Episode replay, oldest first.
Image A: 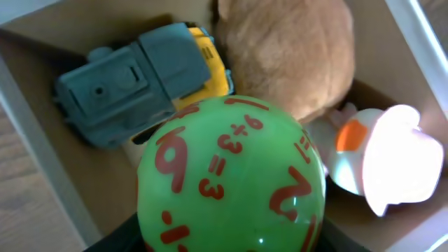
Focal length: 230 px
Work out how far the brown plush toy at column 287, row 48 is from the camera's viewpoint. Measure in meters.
0.120 metres
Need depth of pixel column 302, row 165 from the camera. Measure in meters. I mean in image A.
0.065 metres
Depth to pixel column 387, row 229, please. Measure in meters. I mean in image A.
0.121 metres
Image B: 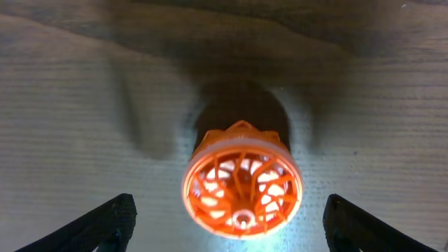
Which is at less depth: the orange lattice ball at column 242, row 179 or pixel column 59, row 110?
the orange lattice ball at column 242, row 179
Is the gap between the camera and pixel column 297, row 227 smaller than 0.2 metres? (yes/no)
yes
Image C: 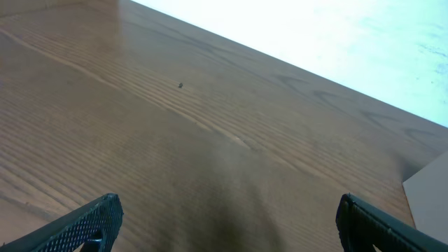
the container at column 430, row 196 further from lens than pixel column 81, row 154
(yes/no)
yes
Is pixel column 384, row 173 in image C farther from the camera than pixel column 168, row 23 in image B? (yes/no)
yes
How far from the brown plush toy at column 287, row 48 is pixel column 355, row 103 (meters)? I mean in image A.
0.066 metres
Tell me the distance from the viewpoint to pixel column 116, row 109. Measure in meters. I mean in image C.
0.318 metres
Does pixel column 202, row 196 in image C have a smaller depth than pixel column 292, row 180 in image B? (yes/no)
no
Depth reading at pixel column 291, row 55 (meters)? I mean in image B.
0.098 metres
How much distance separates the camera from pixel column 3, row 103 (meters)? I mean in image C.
0.279 metres
